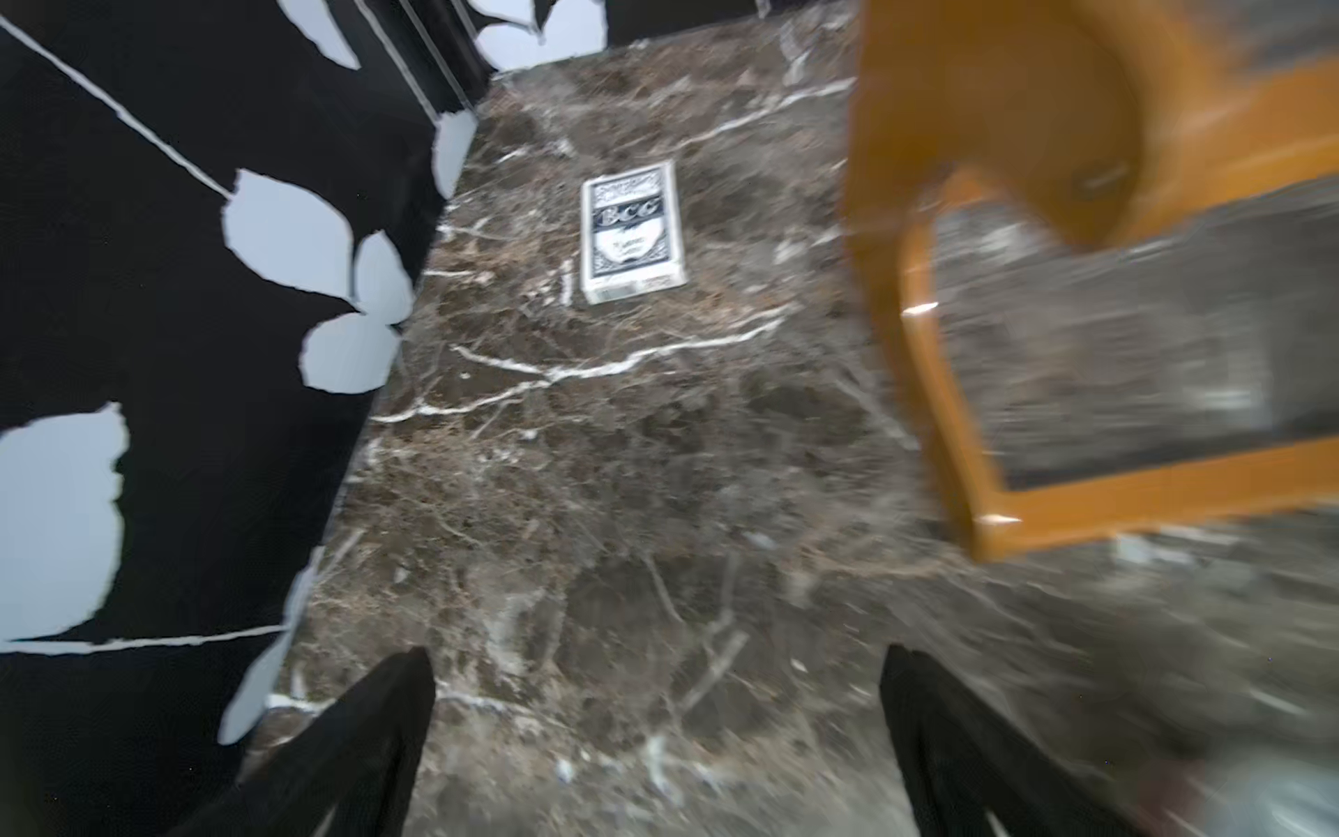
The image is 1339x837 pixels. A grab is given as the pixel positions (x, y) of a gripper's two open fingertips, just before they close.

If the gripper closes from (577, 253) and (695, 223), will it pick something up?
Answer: Yes

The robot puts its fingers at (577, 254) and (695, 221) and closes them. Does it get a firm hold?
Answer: Yes

